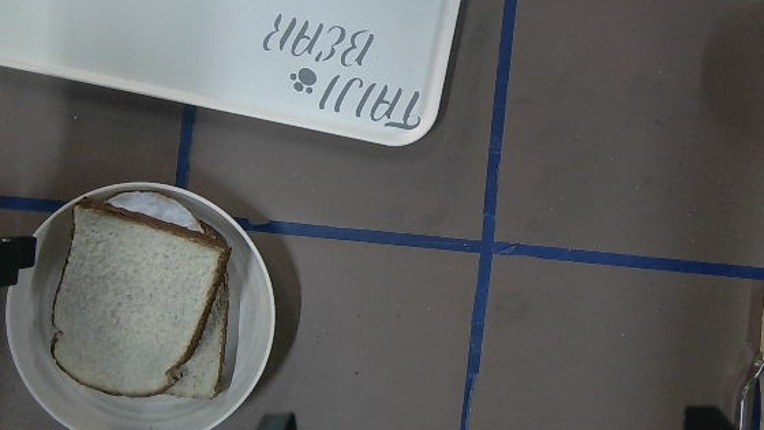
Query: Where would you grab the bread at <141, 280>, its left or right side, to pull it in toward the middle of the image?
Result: right
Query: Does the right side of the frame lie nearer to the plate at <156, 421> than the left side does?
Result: no
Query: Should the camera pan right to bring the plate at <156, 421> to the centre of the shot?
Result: no
